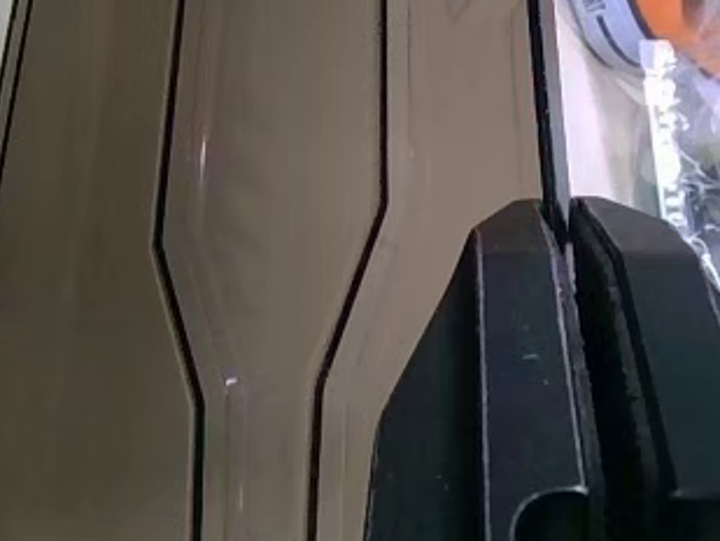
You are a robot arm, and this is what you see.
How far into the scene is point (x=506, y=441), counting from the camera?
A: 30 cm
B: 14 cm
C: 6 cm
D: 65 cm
C: 6 cm
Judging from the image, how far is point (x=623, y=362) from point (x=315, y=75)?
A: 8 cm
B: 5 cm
A: 8 cm
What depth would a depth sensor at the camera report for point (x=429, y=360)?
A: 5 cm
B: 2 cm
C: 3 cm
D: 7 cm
D: 7 cm
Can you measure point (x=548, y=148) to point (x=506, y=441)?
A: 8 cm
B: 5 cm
B: 5 cm
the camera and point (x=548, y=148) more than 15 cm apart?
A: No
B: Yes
A: No
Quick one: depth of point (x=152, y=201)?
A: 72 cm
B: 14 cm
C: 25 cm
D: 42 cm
B: 14 cm
